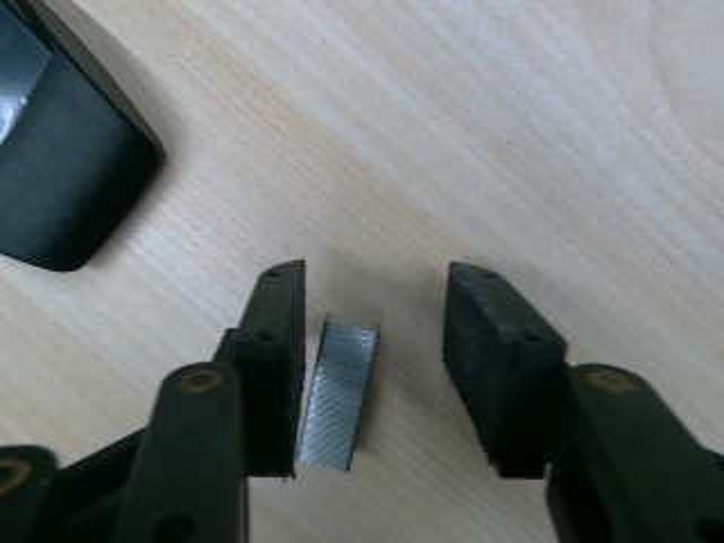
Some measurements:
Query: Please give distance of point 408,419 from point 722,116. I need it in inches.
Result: 3.8 inches.
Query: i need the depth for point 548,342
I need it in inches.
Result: 2.8 inches.
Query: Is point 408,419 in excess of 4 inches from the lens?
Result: Yes.
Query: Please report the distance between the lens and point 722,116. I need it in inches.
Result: 4.3 inches.
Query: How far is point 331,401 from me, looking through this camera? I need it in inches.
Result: 4.3 inches.
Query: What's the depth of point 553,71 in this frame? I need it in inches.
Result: 4.3 inches.
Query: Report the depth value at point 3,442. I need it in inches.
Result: 5.0 inches.
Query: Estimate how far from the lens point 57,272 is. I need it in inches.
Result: 4.4 inches.
